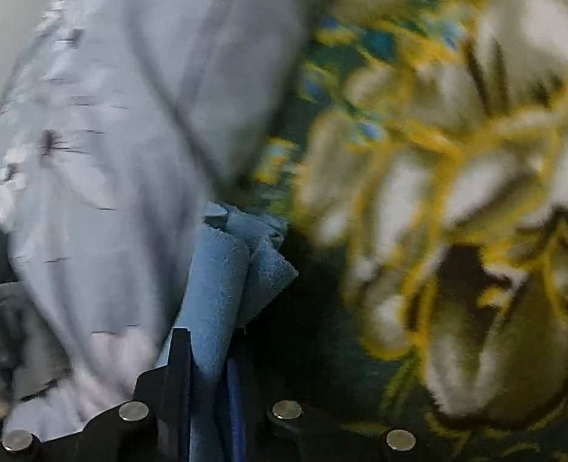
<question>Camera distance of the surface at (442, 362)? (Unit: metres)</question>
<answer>About 0.114m.</answer>
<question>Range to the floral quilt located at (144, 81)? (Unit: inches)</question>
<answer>About 6.4in.</answer>
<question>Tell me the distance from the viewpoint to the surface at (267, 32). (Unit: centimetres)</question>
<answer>About 15.6cm.</answer>
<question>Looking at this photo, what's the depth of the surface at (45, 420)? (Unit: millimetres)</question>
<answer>About 221mm.</answer>
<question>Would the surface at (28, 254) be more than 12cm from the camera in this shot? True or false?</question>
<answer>True.</answer>
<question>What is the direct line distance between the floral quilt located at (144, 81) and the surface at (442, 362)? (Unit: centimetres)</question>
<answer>About 17.7cm.</answer>
